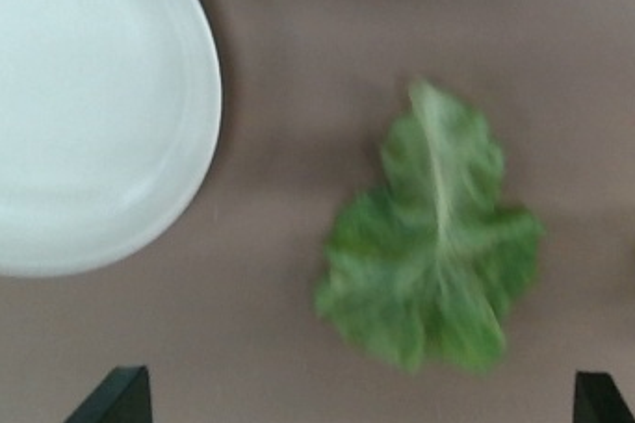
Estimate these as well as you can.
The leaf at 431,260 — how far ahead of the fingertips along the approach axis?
Approximately 215 mm.
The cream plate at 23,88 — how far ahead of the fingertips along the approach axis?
Approximately 197 mm.
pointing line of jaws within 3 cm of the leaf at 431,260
No.
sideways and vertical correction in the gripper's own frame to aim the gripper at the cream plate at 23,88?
181 mm left / 58 mm up.
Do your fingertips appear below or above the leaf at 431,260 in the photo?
Below.
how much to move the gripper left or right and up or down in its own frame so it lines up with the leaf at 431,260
21 mm right / 35 mm down.
